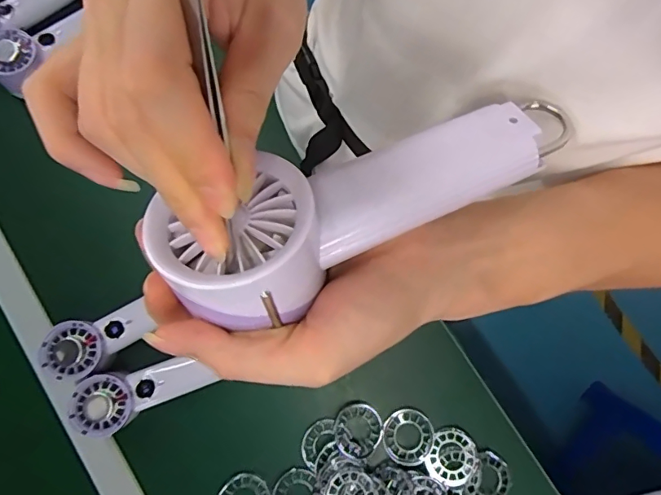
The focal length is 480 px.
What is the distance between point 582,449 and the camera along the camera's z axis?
1223mm

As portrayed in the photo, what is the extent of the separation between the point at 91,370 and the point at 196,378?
110mm

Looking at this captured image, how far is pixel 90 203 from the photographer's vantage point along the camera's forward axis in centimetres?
75.6

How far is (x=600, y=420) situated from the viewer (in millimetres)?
1253

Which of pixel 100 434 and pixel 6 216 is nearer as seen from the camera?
pixel 100 434

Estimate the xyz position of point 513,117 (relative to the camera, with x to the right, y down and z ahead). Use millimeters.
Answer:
(85, -61, 215)

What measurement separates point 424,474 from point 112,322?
0.394m

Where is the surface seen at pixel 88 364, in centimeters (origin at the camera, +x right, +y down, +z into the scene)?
(-26.2, 12.5, 55.3)

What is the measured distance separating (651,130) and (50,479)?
117.6cm

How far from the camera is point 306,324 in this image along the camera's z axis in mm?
194

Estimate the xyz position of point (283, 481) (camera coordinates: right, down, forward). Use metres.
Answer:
(-0.053, 0.269, 0.587)

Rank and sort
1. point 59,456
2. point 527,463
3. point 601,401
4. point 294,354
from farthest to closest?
point 601,401 > point 59,456 > point 527,463 > point 294,354

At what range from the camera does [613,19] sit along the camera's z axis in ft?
0.574

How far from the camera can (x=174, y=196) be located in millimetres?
154

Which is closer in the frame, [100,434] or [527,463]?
[100,434]

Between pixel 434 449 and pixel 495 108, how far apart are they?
47.0 centimetres

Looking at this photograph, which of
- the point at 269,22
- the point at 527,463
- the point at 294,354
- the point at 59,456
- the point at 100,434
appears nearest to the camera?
the point at 269,22

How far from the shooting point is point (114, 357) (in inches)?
23.16

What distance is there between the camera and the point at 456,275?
218 mm

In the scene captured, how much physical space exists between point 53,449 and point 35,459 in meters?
0.036

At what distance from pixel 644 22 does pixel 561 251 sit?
0.375 ft

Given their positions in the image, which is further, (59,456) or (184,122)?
(59,456)

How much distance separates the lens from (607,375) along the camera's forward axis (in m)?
1.321
